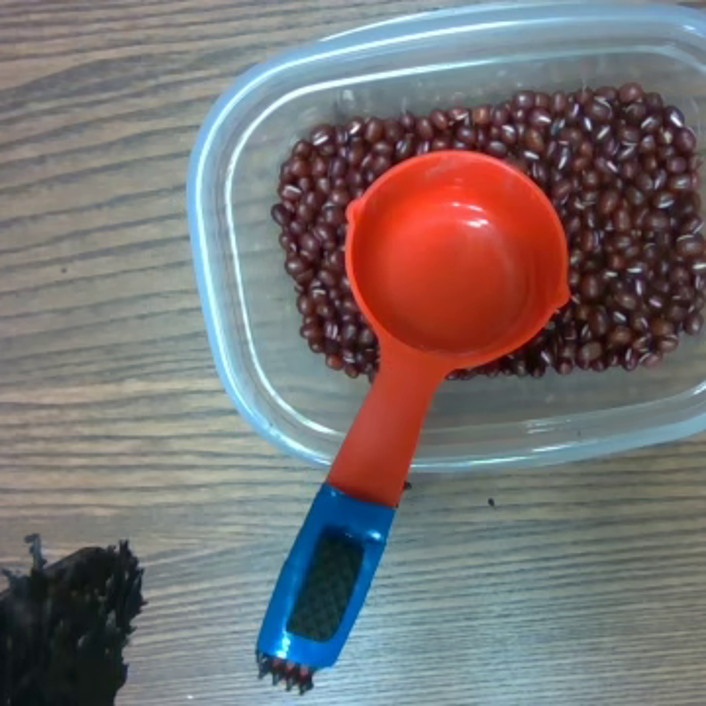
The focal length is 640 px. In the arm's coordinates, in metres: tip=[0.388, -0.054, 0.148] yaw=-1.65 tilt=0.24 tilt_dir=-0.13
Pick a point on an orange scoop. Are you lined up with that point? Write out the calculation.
Orange scoop: at (457, 248)
Going straight down, the gripper lands at: (446, 419)
Error right in the picture ≈ 0.003 m
Error up in the picture ≈ 0.047 m
Picture right, in the arm's axes = (cos(yaw), sin(yaw)) = (cos(-1.65), sin(-1.65)) = (-0.079, -0.997)
Picture up, in the arm's axes = (-sin(yaw), cos(yaw)) = (0.997, -0.079)
Move = error right × picture right + error up × picture up = 0.003 × (-0.079, -0.997) + 0.047 × (0.997, -0.079) = (0.047, -0.007) m
New position = tip + move = (0.388, -0.054) + (0.047, -0.007) = (0.435, -0.061) m
Distance to move = √(0.047² + (-0.007)²) = 0.048 m
Lined up (within 0.02 m)? 0.048 ≥ 0.02, so no
